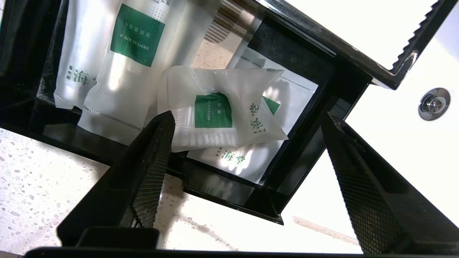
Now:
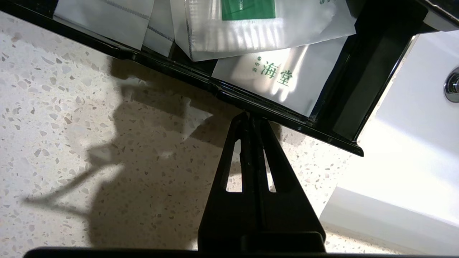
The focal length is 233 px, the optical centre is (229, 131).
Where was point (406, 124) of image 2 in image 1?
[382, 136]
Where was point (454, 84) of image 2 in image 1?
[428, 103]
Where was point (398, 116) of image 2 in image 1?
[375, 129]
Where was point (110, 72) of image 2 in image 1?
hidden
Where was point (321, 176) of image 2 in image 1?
hidden
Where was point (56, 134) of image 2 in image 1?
hidden
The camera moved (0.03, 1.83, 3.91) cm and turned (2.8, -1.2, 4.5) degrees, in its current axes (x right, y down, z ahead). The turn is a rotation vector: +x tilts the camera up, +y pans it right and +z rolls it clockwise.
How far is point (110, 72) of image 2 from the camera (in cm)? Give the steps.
Same point in image 1: hidden, so can't triangulate
Depth by eye: about 14.9 cm
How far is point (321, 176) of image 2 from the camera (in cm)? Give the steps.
Same point in image 1: hidden, so can't triangulate
Depth by eye: about 19.5 cm
